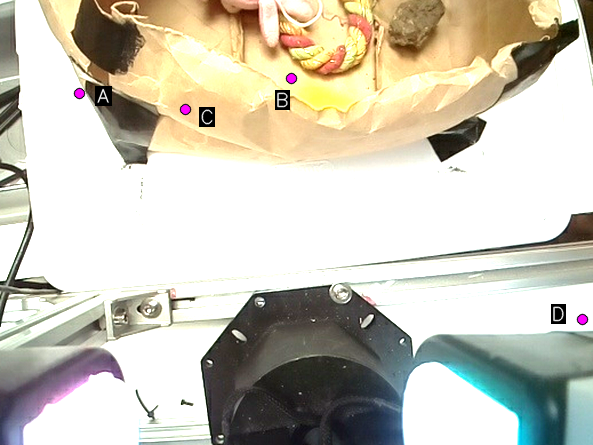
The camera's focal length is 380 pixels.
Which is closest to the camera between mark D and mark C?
mark C
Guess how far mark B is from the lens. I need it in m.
0.293
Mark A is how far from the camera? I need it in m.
0.282
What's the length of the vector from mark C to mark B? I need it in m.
0.142
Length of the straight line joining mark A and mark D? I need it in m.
0.454
